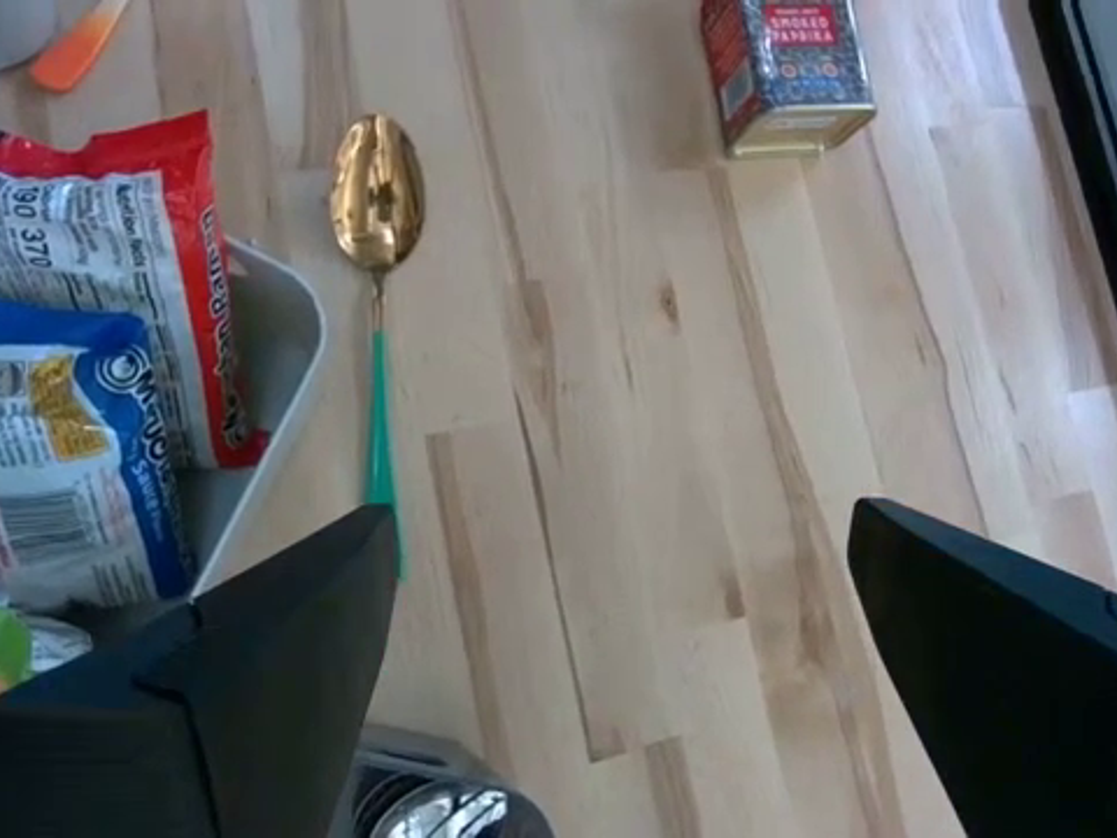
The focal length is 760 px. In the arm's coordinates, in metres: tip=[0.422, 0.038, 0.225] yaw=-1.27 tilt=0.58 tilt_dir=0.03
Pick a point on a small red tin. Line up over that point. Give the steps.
Small red tin: pixel (785, 68)
Spot straight below the gripper: (501, 555)
Offset right in the image ≈ 0.123 m
Offset up in the image ≈ 0.226 m
Image right, in the arm's axes = (cos(yaw), sin(yaw)) = (cos(-1.27), sin(-1.27)) = (0.296, -0.955)
Image up, in the arm's axes = (-sin(yaw), cos(yaw)) = (0.955, 0.296)
Move = offset right × image right + offset up × image up = 0.123 × (0.296, -0.955) + 0.226 × (0.955, 0.296) = (0.252, -0.051) m
Target = tip + move = (0.422, 0.038) + (0.252, -0.051) = (0.674, -0.013) m
Length of the move = √(0.252² + (-0.051)²) = 0.257 m
Lined up to begin with (within 0.02 m)? 0.257 ≥ 0.02, so no
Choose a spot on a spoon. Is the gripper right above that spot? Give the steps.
Spoon: pixel (378, 199)
Spot straight below the gripper: (501, 555)
Offset right in the image ≈ -0.058 m
Offset up in the image ≈ 0.149 m
Image right, in the arm's axes = (cos(yaw), sin(yaw)) = (cos(-1.27), sin(-1.27)) = (0.296, -0.955)
Image up, in the arm's axes = (-sin(yaw), cos(yaw)) = (0.955, 0.296)
Move = offset right × image right + offset up × image up = -0.058 × (0.296, -0.955) + 0.149 × (0.955, 0.296) = (0.125, 0.099) m
Target = tip + move = (0.422, 0.038) + (0.125, 0.099) = (0.547, 0.137) m
Length of the move = √(0.125² + 0.099²) = 0.159 m
Lined up (within 0.02 m)? 0.159 ≥ 0.02, so no
